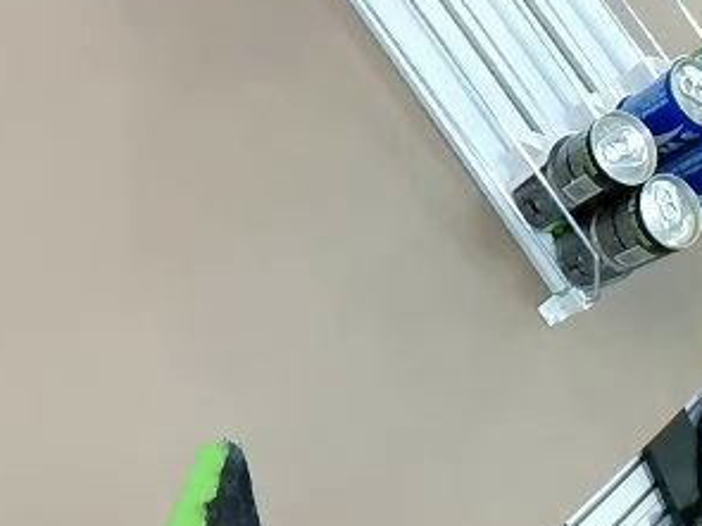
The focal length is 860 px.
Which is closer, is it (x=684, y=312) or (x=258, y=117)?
(x=258, y=117)

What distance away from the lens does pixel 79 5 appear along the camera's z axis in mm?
578

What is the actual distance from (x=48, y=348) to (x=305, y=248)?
0.608 feet

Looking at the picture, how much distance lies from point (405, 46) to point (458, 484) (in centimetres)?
32.6

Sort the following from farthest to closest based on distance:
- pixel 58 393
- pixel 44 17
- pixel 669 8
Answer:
pixel 669 8, pixel 44 17, pixel 58 393

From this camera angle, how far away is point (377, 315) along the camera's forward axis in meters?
0.593

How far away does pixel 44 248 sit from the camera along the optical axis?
53.5 centimetres

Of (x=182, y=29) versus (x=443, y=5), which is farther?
(x=443, y=5)

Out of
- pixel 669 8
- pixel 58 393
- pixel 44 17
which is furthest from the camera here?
pixel 669 8

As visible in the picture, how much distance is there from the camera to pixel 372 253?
1.979 ft

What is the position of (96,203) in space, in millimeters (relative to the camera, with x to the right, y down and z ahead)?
(-168, -38, 552)

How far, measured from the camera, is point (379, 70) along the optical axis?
639 millimetres

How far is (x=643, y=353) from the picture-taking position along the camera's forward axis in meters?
0.654

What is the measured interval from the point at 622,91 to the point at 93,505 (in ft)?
1.738

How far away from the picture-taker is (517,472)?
1.960 ft

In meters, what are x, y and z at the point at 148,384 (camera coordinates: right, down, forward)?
(-0.129, 0.078, 0.536)

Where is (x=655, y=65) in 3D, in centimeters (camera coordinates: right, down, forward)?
(27.3, -17.6, 72.7)

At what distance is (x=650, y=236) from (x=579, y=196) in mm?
57

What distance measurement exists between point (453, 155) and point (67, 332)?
0.307 m

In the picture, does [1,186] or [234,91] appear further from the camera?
[234,91]

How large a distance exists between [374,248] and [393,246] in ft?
0.048

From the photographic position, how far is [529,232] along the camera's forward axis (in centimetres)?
63.8

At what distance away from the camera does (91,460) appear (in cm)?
51.4
